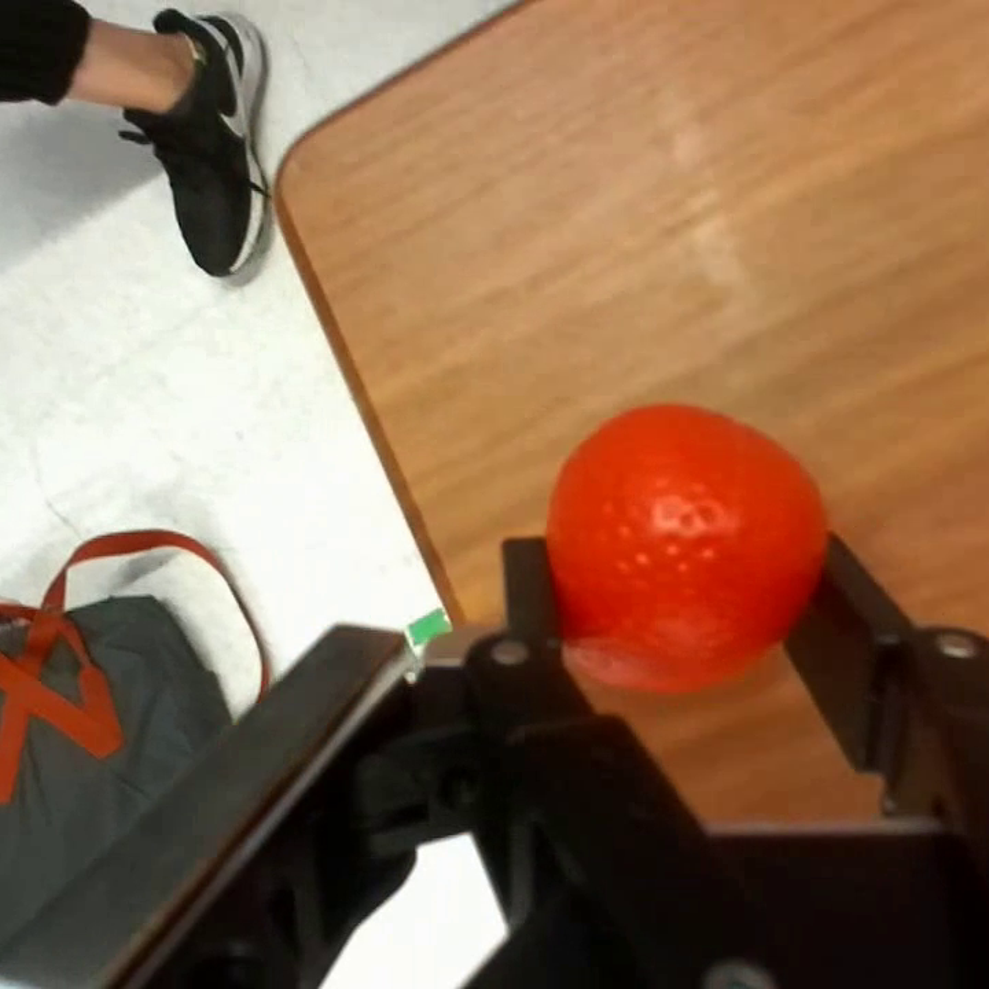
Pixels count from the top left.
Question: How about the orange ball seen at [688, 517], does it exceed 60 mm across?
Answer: No.

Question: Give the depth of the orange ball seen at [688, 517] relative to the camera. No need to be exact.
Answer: 143 mm.

